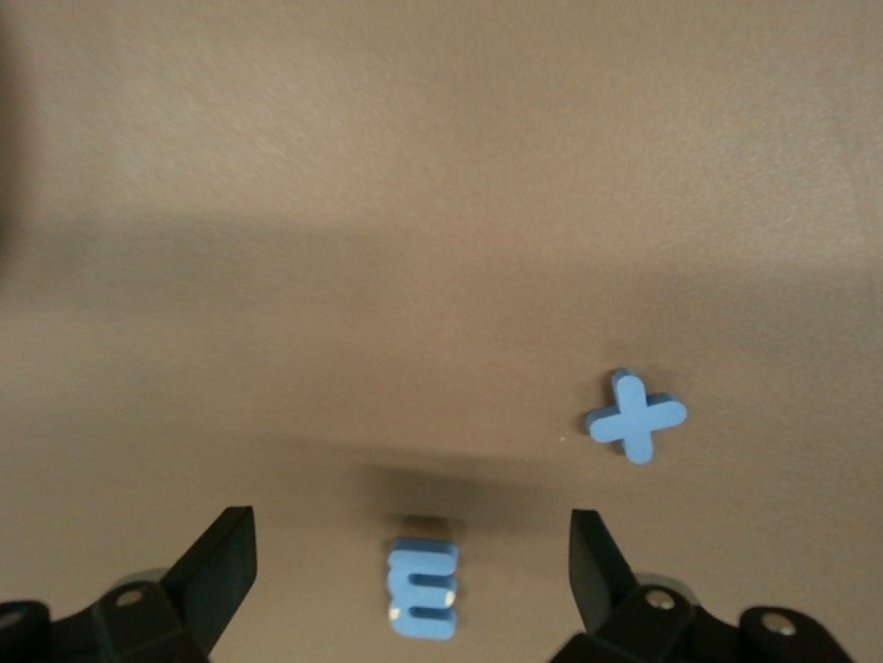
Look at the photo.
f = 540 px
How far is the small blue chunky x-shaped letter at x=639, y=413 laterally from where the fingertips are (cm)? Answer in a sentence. The left/right displacement of the small blue chunky x-shaped letter at x=639, y=413 relative to the tool tip is 7.1 cm right.
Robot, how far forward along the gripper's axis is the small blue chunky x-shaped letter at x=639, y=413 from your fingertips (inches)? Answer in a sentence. The approach-axis offset between the TCP and the small blue chunky x-shaped letter at x=639, y=413 is 0.3 in.
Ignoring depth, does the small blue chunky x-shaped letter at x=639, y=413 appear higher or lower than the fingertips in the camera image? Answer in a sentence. In the camera image, the small blue chunky x-shaped letter at x=639, y=413 appears higher than the fingertips.
